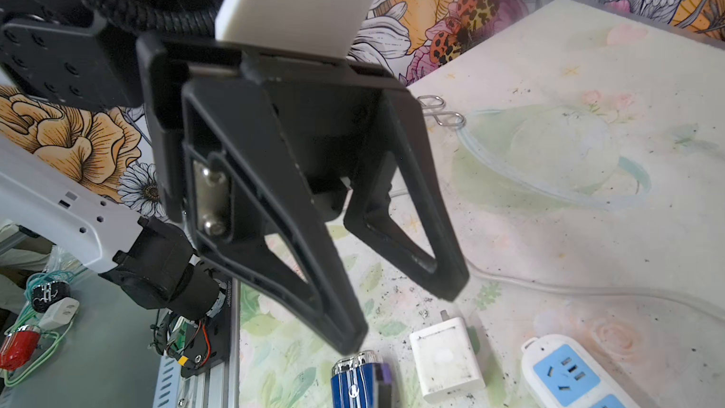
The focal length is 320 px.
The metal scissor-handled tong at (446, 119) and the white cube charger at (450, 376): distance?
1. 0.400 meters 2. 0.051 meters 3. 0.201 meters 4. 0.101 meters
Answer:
1
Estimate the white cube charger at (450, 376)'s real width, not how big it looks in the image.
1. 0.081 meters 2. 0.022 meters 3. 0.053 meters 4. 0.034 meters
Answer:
3
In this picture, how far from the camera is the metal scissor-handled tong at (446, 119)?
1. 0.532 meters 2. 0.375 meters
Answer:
1
